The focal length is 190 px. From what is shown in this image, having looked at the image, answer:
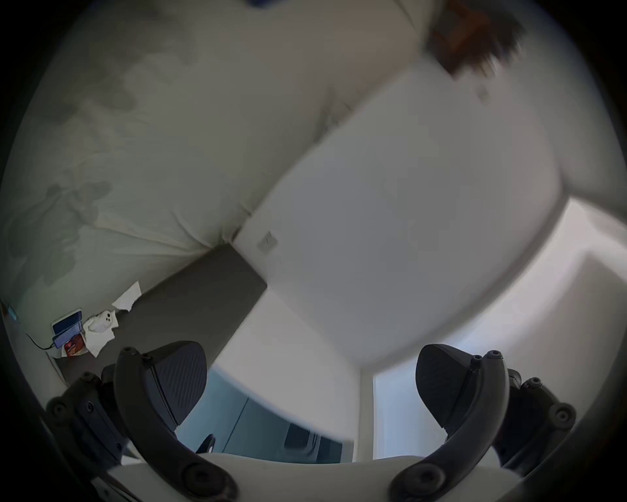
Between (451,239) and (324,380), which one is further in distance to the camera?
(324,380)

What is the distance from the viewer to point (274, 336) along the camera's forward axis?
1.312 meters

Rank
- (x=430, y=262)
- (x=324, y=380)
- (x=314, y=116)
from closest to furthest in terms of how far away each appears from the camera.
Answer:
(x=314, y=116)
(x=430, y=262)
(x=324, y=380)

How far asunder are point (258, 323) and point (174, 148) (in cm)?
123.4

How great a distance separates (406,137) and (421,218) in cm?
57.2

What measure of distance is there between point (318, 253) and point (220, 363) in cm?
99.6

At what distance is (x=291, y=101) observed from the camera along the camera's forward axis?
17.65 inches

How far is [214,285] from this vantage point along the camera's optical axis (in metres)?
1.058

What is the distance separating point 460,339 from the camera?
3.955ft

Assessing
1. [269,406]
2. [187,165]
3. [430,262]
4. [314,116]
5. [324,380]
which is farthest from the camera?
[324,380]

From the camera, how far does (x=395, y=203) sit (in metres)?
1.156

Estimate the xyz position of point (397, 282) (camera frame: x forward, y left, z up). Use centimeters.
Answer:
(133.1, -64.3, -23.5)

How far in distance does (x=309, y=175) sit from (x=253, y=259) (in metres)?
0.812

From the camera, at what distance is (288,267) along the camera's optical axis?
1469 millimetres

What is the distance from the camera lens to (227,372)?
0.840m

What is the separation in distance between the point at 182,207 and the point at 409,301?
1590 mm

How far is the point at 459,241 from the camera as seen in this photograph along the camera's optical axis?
3.693 feet

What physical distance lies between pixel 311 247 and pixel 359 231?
0.371 m

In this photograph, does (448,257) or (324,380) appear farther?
(324,380)

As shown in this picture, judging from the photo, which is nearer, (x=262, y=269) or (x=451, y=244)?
(x=451, y=244)

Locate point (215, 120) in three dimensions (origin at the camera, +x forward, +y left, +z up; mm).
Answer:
(329, 233, 312)

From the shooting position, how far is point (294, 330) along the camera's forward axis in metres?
1.542

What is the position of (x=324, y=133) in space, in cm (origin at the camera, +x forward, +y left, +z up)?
(86.0, -5.8, 63.0)
